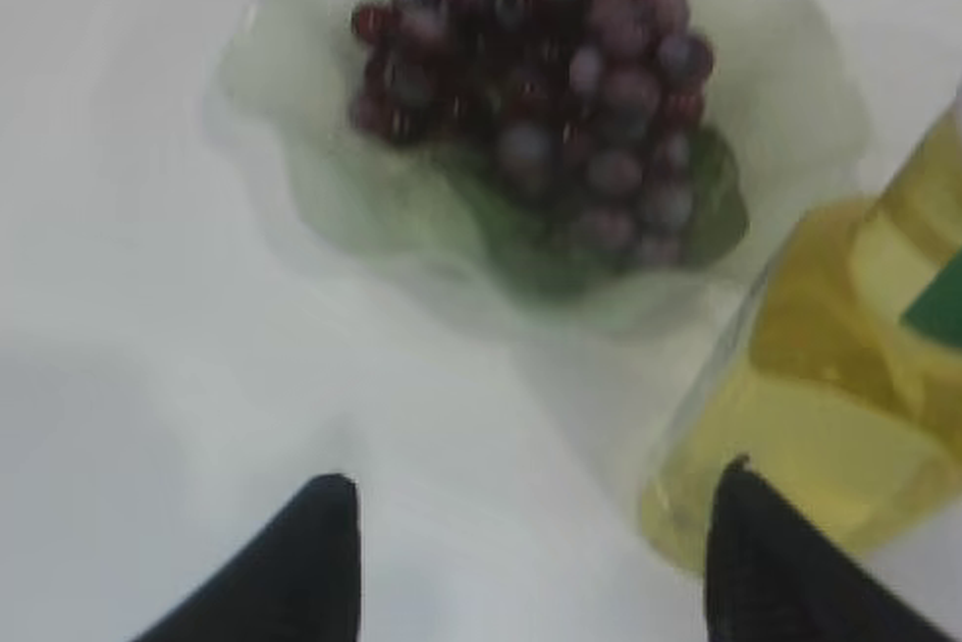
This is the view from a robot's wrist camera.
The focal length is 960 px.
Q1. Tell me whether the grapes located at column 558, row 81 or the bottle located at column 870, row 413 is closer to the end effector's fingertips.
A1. bottle

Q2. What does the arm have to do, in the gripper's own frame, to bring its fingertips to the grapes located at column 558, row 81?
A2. right: 1.0 cm, up: 2.1 cm, forward: 21.8 cm

